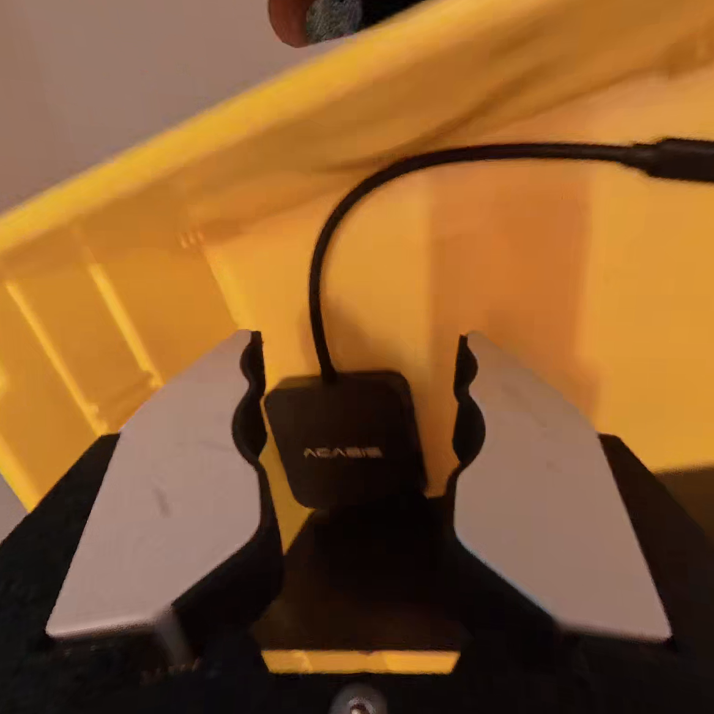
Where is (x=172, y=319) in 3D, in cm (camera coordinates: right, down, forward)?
(-6.7, -1.2, 17.9)

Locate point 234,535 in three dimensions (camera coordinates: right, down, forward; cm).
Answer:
(-1.8, 2.6, 7.0)

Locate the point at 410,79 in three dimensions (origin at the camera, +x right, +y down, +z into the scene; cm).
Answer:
(0.8, -4.1, 7.5)

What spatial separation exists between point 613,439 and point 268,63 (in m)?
0.16

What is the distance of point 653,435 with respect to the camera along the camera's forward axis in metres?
0.17

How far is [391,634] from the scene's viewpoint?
14.8 cm

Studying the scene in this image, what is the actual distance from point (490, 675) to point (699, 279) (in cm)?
14.5

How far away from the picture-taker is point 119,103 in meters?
0.19

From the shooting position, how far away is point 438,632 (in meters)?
0.14

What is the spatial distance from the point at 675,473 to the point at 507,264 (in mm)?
94

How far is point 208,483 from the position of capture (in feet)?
0.26

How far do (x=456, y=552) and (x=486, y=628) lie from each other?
11mm

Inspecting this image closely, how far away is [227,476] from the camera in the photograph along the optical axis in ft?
0.27

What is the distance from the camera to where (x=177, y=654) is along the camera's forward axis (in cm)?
6.3

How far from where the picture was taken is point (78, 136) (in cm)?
19.7

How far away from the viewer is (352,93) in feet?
0.24
